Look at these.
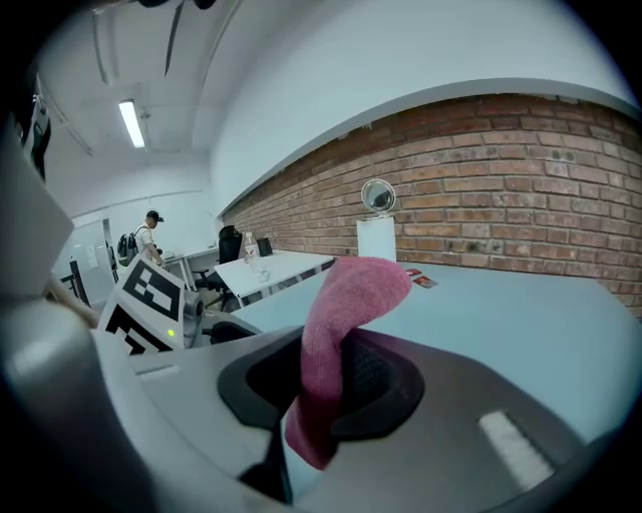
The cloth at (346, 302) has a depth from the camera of 8.8 cm.
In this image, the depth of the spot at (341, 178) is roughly 80.8 cm.
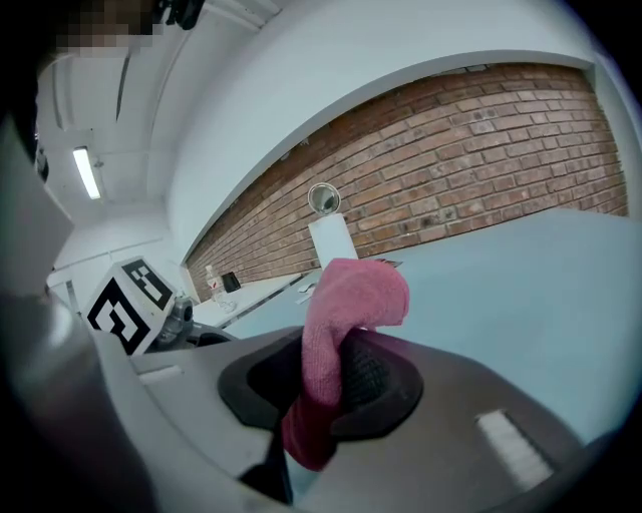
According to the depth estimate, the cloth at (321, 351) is 7.5 cm from the camera.
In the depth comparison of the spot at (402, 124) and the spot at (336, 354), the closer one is the spot at (336, 354).
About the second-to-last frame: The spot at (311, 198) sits 101.4 cm from the camera.
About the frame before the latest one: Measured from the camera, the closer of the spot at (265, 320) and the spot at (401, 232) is the spot at (265, 320).
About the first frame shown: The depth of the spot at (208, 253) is 310.6 cm.
